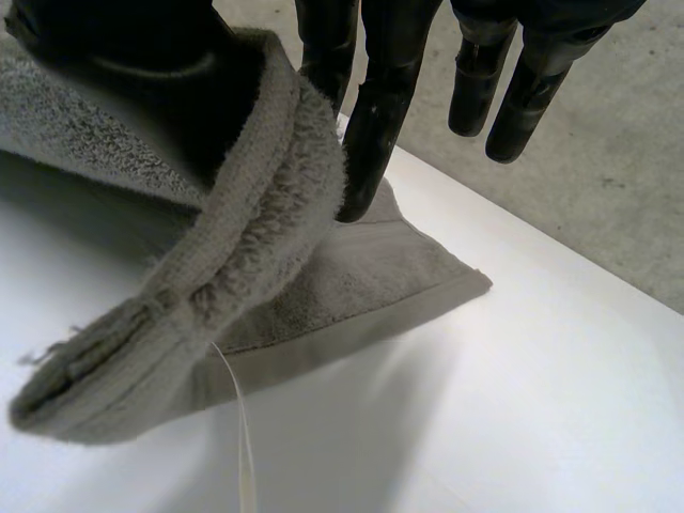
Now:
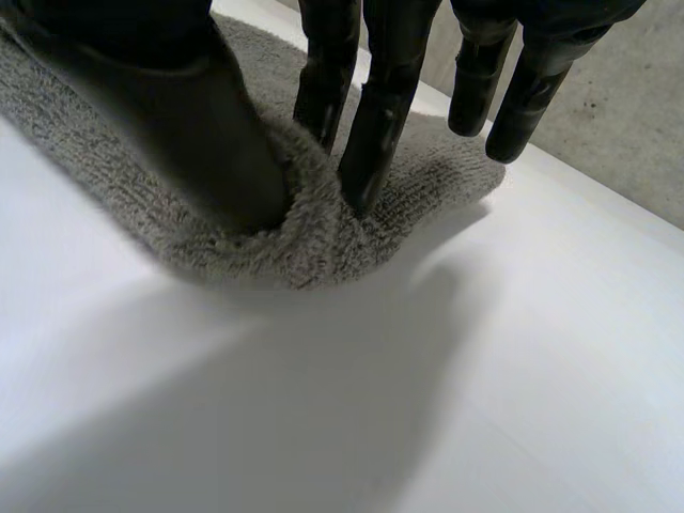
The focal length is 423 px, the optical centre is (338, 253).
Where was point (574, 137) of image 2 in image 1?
[460, 158]
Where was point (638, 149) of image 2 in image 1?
[509, 168]
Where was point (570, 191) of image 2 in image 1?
[450, 206]
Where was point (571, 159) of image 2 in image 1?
[459, 177]
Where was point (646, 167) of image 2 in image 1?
[515, 182]
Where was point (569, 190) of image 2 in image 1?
[450, 205]
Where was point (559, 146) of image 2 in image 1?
[449, 166]
